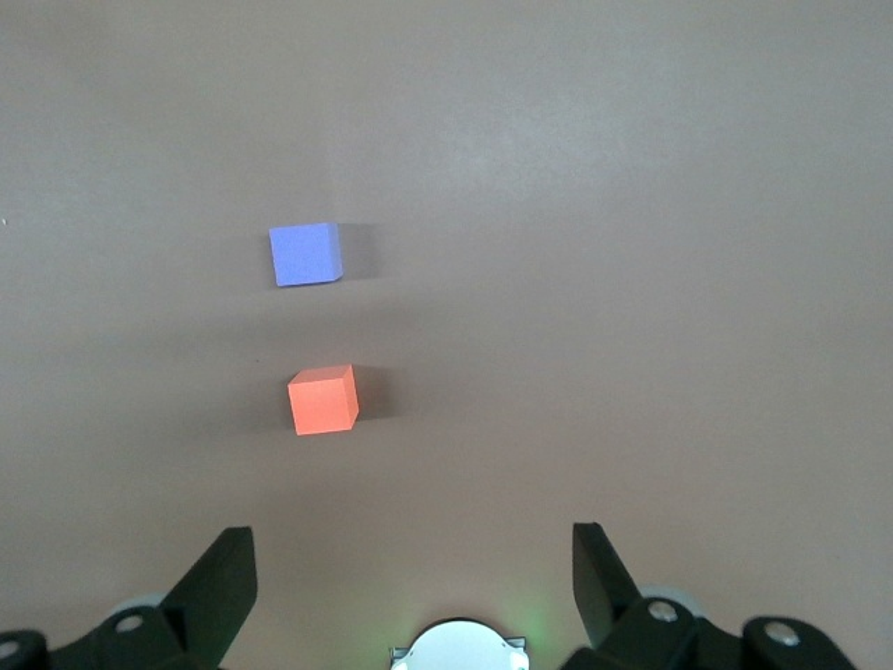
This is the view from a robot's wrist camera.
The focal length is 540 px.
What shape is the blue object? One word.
Cube
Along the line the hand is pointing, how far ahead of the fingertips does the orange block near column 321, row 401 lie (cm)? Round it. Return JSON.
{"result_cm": 42}
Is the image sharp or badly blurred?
The image is reasonably sharp, with the main objects clearly visible.
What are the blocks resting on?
The blocks are resting on a plain grey-brown surface.
